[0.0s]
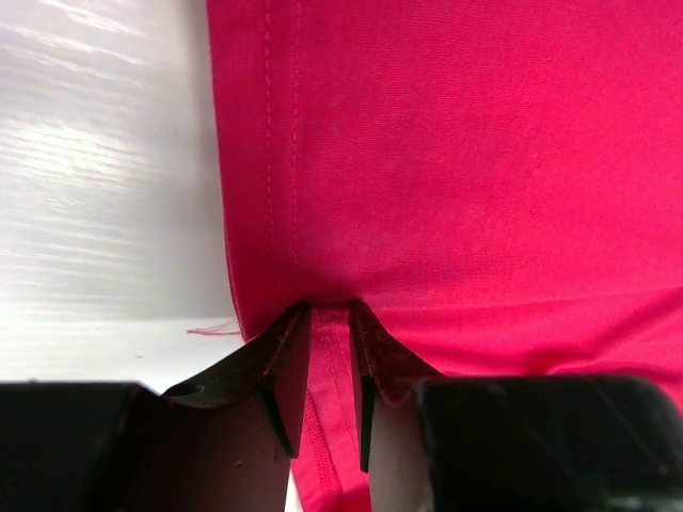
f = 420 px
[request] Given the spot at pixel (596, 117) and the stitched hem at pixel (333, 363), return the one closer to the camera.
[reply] spot at pixel (596, 117)
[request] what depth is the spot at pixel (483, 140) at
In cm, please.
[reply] 12.1
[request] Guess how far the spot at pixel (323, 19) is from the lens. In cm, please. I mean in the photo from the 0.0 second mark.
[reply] 9.5
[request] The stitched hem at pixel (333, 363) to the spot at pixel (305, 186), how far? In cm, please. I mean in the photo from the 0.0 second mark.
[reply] 7.9
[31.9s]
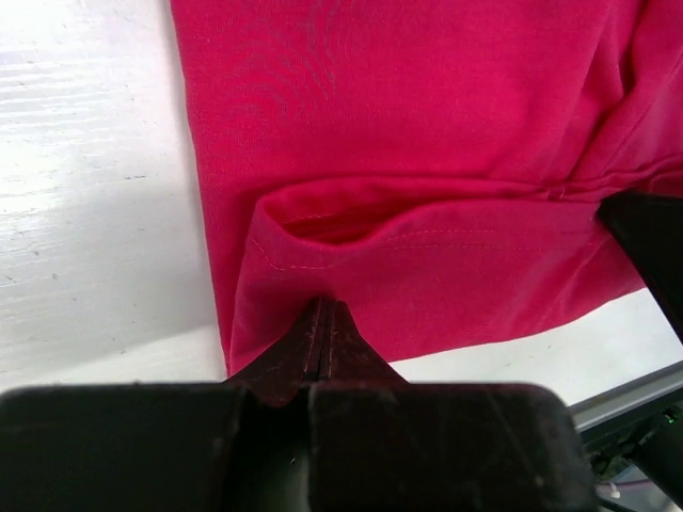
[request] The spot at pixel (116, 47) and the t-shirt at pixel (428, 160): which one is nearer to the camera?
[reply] spot at pixel (116, 47)
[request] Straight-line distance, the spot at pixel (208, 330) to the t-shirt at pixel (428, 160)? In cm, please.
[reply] 9.6
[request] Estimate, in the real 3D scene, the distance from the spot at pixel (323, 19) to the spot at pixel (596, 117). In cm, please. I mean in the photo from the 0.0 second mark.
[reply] 8.6
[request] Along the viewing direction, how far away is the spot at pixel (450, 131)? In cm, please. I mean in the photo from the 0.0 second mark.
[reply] 11.8
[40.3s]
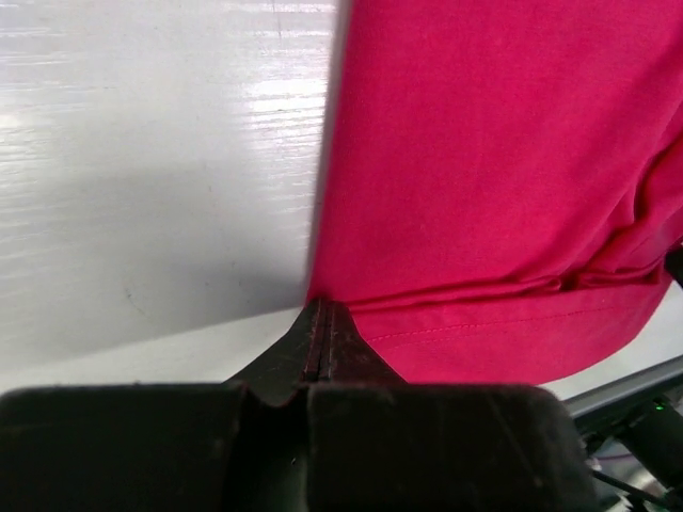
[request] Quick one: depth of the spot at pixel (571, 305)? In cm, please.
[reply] 20.6
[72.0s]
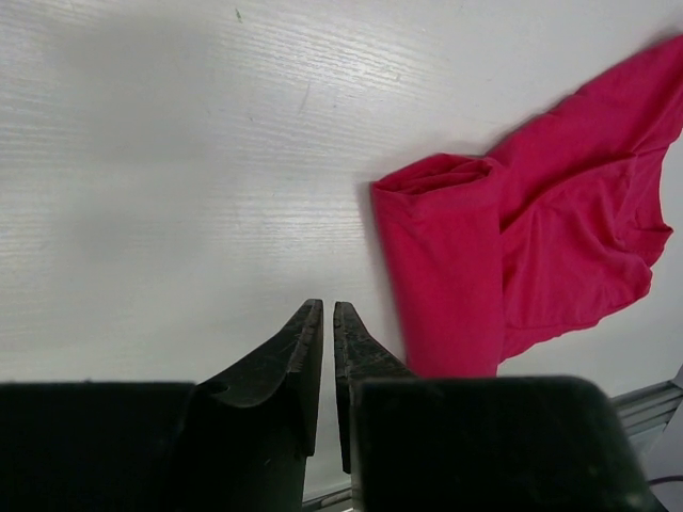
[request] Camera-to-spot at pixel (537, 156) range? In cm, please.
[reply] 29.2
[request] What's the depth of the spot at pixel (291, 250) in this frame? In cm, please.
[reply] 24.7
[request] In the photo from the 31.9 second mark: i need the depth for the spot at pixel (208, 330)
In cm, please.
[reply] 14.8
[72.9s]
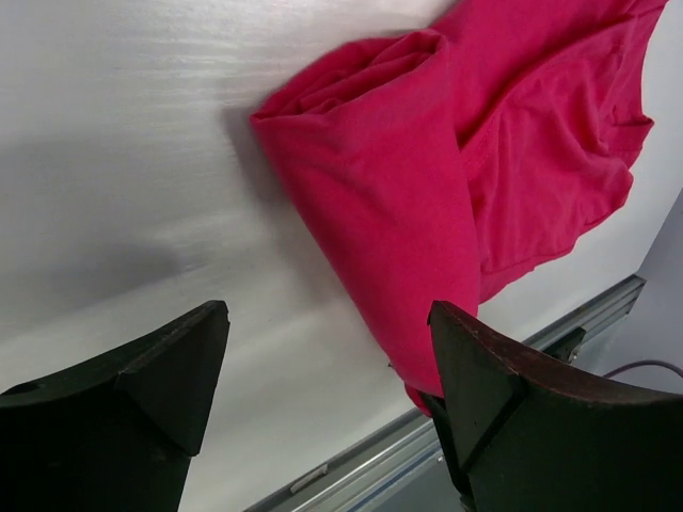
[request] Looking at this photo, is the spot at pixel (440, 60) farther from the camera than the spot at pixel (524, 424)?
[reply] Yes
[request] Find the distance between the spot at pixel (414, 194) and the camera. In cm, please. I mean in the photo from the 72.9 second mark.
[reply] 17.5
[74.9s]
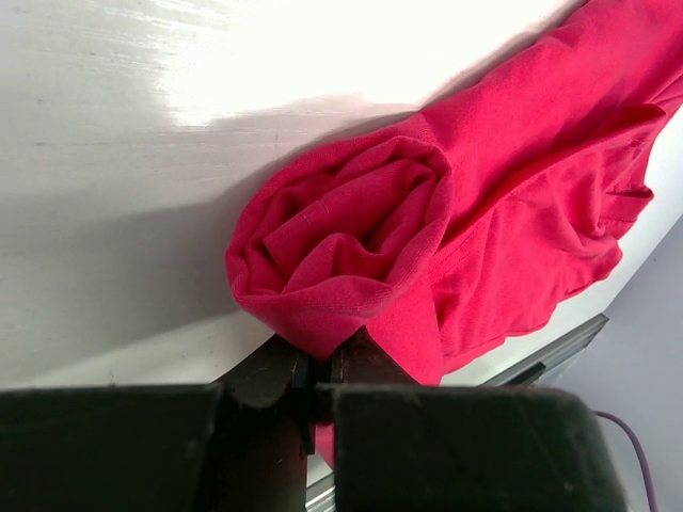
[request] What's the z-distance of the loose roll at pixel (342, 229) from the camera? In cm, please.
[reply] 12.7
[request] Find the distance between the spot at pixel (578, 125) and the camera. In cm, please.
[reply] 18.2
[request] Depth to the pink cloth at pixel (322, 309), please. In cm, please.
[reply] 10.3
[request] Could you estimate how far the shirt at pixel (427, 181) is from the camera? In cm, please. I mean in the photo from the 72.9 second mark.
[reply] 17.7
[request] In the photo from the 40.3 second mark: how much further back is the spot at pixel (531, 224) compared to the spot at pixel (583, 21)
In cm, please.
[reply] 4.4
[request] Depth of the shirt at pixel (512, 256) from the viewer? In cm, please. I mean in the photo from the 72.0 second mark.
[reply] 31.6
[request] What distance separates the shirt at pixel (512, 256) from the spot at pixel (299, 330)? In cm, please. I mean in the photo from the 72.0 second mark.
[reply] 24.8
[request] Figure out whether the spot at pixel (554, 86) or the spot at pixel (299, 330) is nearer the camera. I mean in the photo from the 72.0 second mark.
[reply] spot at pixel (299, 330)
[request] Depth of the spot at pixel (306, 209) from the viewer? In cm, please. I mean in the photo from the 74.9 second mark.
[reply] 11.9
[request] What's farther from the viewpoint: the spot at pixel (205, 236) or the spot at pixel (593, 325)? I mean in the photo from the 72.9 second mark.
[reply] spot at pixel (593, 325)
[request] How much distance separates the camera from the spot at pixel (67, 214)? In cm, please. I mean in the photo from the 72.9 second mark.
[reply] 12.6
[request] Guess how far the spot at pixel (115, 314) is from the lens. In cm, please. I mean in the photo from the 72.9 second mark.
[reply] 15.2
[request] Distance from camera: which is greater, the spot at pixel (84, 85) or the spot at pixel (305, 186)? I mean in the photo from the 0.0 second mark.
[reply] spot at pixel (305, 186)
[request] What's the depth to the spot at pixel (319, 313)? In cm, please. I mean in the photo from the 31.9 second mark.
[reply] 12.7
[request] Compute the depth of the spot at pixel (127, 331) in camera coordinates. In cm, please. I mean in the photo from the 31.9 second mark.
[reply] 13.6
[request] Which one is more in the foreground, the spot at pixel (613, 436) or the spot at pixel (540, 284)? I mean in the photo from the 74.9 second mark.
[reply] spot at pixel (540, 284)
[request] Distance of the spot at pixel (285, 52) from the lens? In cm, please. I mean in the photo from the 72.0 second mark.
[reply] 20.0
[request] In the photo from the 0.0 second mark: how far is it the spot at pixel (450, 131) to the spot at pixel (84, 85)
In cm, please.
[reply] 9.2
